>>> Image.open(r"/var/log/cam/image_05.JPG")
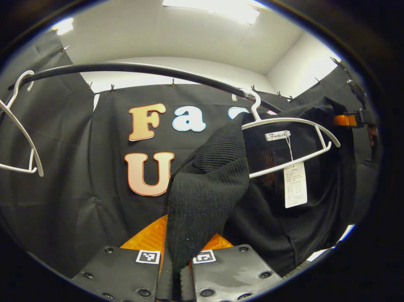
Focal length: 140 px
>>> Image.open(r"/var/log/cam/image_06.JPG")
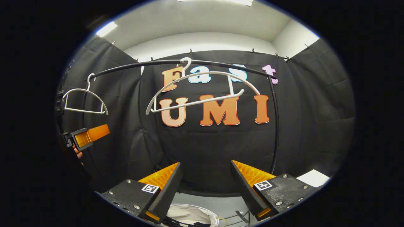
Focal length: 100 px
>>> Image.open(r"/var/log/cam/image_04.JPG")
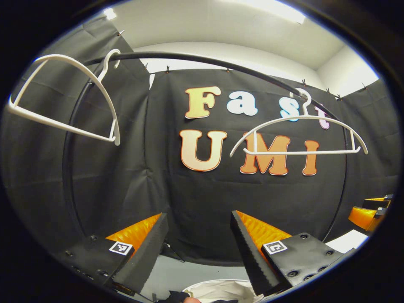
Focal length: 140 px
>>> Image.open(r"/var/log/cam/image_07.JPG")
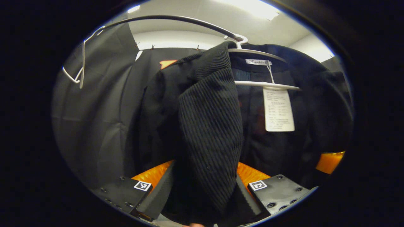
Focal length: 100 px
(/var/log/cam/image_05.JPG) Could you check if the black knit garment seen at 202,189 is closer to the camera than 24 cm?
Yes
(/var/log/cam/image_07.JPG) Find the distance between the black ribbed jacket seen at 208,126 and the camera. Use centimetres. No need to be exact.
Around 9 cm
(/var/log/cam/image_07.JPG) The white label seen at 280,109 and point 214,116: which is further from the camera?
The white label seen at 280,109
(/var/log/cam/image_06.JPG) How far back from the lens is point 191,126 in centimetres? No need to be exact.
Around 99 cm
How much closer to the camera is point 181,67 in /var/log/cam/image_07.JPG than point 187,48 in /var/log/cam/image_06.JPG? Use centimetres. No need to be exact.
95 cm
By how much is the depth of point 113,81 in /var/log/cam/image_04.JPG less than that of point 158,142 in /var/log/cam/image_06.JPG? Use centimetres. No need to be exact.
48 cm
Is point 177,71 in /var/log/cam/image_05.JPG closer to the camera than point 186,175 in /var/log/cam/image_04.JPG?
Yes
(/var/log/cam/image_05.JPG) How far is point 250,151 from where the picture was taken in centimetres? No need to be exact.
Around 21 cm
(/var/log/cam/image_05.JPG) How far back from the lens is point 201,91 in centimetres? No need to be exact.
Around 105 cm
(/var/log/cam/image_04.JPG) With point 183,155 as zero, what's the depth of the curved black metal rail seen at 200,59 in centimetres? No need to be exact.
Around -72 cm
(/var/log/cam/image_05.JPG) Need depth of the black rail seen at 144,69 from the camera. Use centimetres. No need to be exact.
Around 16 cm
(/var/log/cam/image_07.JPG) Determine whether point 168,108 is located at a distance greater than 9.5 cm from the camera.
Yes
